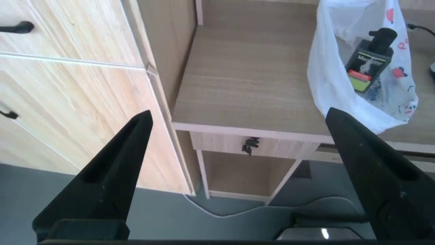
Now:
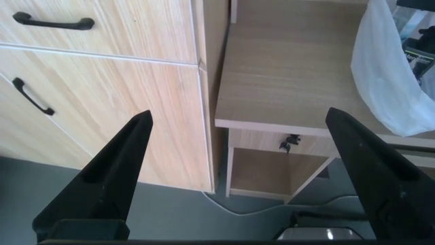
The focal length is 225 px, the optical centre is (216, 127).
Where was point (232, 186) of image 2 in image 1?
[210, 188]
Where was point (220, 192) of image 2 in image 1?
[201, 194]
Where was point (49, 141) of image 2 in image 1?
[21, 144]
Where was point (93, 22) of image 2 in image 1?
[32, 26]
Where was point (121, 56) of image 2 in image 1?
[69, 60]
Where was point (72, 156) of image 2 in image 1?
[48, 159]
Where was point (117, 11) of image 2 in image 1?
[54, 14]
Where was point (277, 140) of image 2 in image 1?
[239, 143]
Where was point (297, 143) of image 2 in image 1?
[256, 145]
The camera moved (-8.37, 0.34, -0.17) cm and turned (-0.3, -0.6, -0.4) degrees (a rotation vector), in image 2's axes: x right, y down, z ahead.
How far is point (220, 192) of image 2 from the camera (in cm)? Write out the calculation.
Match in image 1: (201, 194)
Lens distortion: small
Without the rotation = (201, 194) rotated by (0.3, 0.6, 0.4) degrees = (203, 193)
Parallax in x = 203 - 220 = -17 px
Pixels from centre = 203 - 216 = -13 px
Depth = (focal length * move right - pixels from centre * move ahead) / parallax = (225 * (-8.37) - (-13) * (-0.17)) / (-17) = (-1883.25 - 2.21) / (-17) = -1885.46 / (-17) = 110.9 cm
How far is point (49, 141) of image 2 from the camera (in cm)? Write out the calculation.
Match in image 1: (21, 144)
Lens distortion: small
Without the rotation = (21, 144) rotated by (0.3, 0.6, 0.4) degrees = (25, 141)
Parallax in x = 25 - 49 = -24 px
Pixels from centre = 25 - 216 = -191 px
Depth = (focal length * move right - pixels from centre * move ahead) / parallax = (225 * (-8.37) - (-191) * (-0.17)) / (-24) = (-1883.25 - 32.47) / (-24) = -1915.72 / (-24) = 79.8 cm
